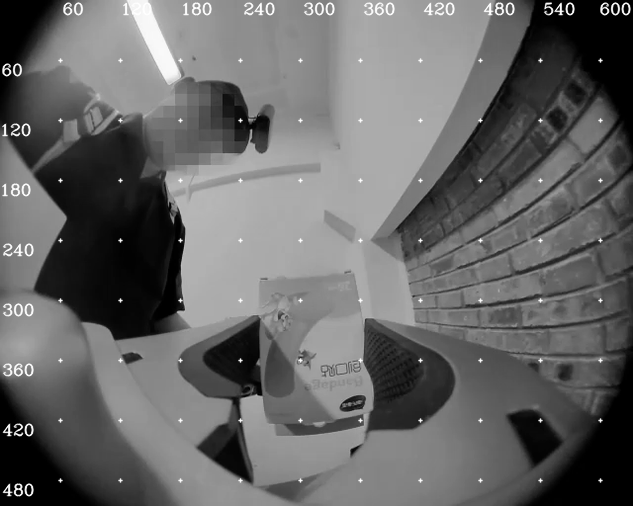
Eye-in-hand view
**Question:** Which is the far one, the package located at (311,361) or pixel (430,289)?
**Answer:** pixel (430,289)

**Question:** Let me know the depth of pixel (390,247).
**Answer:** ~72.0 centimeters

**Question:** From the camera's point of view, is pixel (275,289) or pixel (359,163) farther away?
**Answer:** pixel (359,163)

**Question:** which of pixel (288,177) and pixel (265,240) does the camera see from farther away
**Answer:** pixel (288,177)

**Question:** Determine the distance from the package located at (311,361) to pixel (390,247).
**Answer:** ~74.9 centimeters

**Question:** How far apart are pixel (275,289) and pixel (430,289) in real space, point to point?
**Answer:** ~61.9 centimeters

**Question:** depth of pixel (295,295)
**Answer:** ~9.7 centimeters

